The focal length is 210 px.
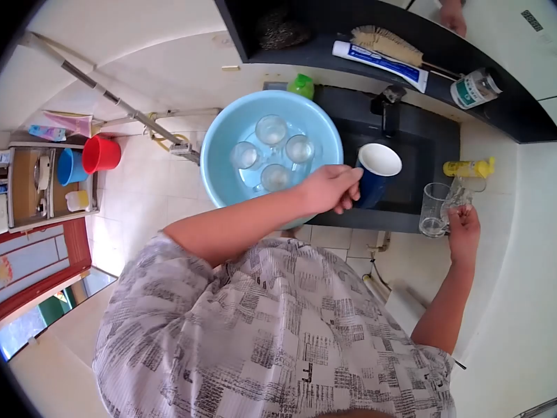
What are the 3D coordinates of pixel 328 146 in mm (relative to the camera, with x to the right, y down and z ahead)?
(140, -176, 575)

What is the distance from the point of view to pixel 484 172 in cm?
41.2

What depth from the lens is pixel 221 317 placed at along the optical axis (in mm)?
189

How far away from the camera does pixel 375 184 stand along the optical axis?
0.383 m

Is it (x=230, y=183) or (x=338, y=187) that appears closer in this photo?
(x=338, y=187)

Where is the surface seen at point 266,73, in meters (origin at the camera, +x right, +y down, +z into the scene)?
(-0.051, -0.446, 0.604)

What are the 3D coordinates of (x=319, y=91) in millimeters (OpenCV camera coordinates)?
(132, -407, 649)

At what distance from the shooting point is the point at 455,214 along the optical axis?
1.117 ft

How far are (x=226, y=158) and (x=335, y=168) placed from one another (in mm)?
357

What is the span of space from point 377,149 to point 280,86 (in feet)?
1.421

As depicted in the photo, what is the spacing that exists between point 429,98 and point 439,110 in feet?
0.241

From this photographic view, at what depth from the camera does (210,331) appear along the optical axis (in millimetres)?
165

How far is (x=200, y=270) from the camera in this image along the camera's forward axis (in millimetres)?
300

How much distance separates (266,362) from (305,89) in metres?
0.648

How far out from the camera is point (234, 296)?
237mm

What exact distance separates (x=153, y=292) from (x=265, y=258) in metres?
0.190

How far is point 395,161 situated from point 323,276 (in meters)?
0.249

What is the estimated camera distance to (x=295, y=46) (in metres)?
0.313

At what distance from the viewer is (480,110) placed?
0.298 m
